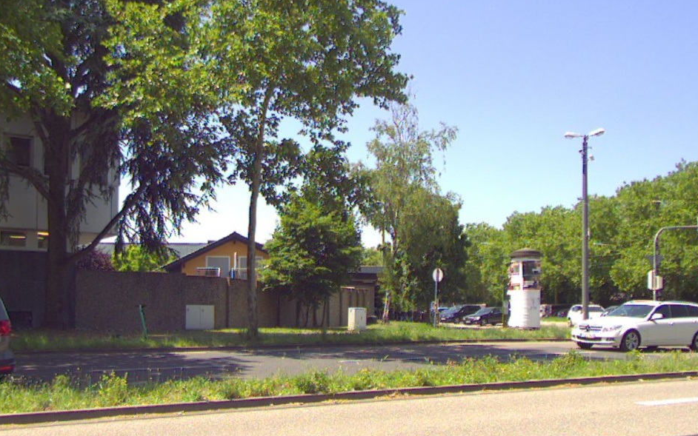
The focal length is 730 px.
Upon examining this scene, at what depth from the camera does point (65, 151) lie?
27.2 metres

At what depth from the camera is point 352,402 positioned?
32.0 feet

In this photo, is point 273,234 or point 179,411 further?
point 273,234

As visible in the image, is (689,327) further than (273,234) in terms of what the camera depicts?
No

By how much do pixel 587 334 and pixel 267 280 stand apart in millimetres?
15652

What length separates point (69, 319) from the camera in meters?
27.1

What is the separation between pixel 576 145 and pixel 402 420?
126 ft

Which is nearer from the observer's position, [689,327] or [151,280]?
[689,327]

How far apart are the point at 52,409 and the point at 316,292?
2758 cm

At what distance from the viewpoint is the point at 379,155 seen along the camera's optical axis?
46809mm

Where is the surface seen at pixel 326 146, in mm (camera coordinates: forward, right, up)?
(21349, -713, 1964)

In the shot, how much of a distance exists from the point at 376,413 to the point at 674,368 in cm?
896

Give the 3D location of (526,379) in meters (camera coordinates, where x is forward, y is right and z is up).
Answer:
(12.90, 2.92, -2.64)

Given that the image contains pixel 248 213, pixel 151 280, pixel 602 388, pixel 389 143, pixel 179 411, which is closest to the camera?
pixel 179 411

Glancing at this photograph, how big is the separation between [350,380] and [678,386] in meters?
5.59

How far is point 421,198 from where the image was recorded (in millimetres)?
43234

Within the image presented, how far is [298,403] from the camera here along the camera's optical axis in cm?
928

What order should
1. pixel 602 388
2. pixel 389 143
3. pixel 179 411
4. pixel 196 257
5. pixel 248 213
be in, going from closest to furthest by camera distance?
1. pixel 179 411
2. pixel 602 388
3. pixel 248 213
4. pixel 389 143
5. pixel 196 257

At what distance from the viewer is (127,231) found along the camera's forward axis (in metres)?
24.3

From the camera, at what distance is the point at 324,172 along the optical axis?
2189 cm

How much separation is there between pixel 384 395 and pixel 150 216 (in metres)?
16.5

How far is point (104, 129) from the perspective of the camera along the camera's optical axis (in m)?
21.2

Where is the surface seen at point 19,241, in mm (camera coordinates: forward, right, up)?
(26141, -12501, -768)
